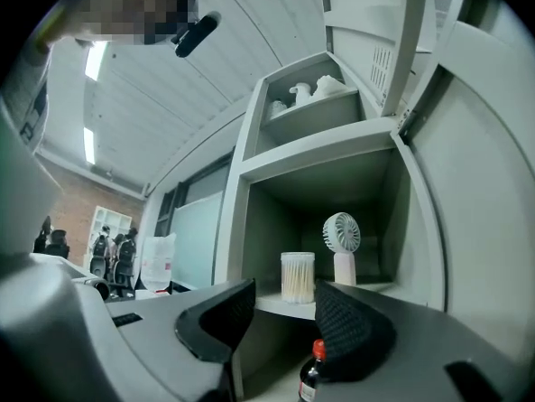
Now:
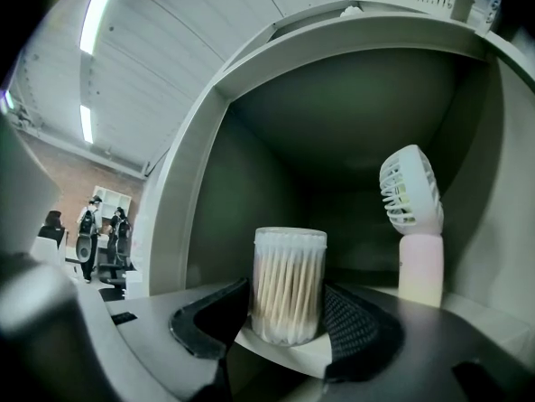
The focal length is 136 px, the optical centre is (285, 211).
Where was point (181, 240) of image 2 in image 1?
[239, 261]
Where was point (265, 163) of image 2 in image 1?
[269, 208]
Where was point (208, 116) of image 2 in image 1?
[242, 198]
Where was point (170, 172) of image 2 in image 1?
[232, 231]
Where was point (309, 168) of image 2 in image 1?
[298, 205]
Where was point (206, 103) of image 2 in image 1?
[239, 190]
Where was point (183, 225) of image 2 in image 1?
[239, 254]
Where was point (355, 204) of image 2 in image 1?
hidden
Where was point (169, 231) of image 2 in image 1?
[234, 257]
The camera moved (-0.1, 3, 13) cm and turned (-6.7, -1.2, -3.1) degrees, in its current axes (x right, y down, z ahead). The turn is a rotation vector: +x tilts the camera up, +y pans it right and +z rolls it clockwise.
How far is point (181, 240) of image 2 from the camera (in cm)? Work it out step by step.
Same point in image 1: (239, 261)
Lens distortion: too large to triangulate
Depth ≈ 7.9 cm
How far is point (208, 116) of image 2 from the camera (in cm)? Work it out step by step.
Same point in image 1: (242, 198)
Lens distortion: too large to triangulate
Depth ≈ 9.6 cm
